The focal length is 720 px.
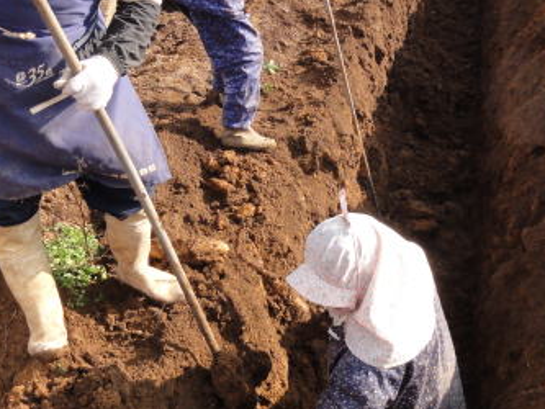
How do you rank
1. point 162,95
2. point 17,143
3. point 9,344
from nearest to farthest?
point 17,143 < point 9,344 < point 162,95

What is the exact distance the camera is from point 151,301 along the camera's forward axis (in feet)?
11.7

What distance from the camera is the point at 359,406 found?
2.60 m

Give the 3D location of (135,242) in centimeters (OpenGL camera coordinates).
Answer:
(-62, -17, -336)

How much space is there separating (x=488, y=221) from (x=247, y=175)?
1.75 metres

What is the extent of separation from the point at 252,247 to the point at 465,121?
11.1ft

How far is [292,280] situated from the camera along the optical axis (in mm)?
2562

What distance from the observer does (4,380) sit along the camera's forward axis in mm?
3119

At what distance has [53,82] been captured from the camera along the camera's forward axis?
271cm

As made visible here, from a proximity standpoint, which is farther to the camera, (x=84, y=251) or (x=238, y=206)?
(x=238, y=206)

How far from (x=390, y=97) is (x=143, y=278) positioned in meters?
3.95

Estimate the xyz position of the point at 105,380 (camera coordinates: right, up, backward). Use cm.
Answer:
(-67, -71, -306)

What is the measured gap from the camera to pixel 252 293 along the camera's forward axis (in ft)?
12.6

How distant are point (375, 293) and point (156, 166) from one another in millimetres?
1167

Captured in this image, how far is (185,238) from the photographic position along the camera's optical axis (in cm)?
394

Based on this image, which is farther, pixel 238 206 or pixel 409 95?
pixel 409 95

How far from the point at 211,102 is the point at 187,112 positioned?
24 centimetres

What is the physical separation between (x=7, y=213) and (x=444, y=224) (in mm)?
3375

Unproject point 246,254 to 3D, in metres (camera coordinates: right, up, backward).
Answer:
(-0.14, -0.27, -4.04)

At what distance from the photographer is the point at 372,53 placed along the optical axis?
6.62m

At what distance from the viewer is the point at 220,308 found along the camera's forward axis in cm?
365

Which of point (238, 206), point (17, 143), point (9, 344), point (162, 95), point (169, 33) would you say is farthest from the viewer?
point (169, 33)
